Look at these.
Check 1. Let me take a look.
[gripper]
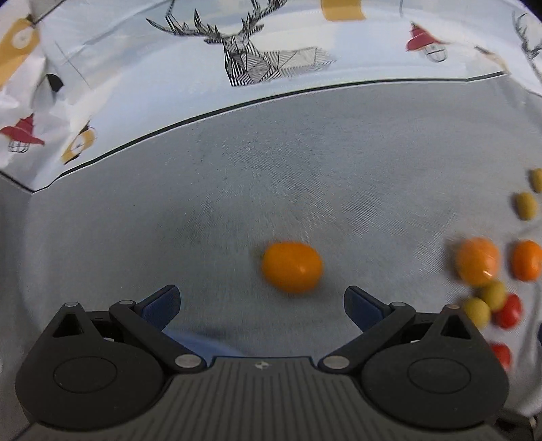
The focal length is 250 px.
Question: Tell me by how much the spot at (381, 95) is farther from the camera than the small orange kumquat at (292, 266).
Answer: Approx. 4.9cm

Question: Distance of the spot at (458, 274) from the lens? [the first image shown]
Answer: Approx. 14.5cm

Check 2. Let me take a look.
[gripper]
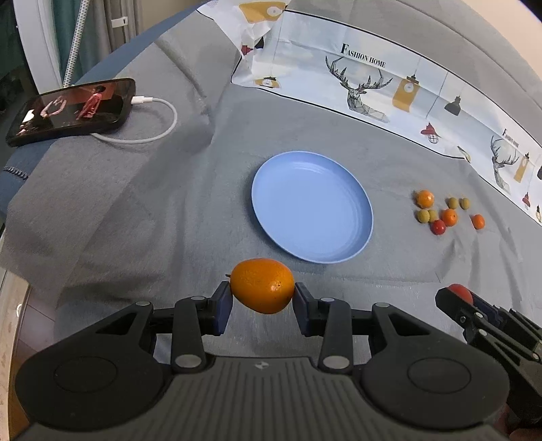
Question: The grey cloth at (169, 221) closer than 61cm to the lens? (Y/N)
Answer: Y

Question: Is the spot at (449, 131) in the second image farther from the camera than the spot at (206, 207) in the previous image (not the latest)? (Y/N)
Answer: Y

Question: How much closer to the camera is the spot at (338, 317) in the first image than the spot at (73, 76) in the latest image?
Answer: 31.4cm

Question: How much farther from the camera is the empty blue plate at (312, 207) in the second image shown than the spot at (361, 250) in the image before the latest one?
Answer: 20.5cm

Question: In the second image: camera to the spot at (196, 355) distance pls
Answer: Approx. 6.1cm

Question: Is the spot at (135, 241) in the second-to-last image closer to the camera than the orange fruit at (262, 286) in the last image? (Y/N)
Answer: N

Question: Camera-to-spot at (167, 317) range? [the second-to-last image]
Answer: Approx. 12.3cm

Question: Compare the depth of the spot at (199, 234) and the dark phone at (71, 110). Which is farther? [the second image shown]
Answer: The spot at (199, 234)

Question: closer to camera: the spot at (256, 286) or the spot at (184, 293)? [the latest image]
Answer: The spot at (256, 286)

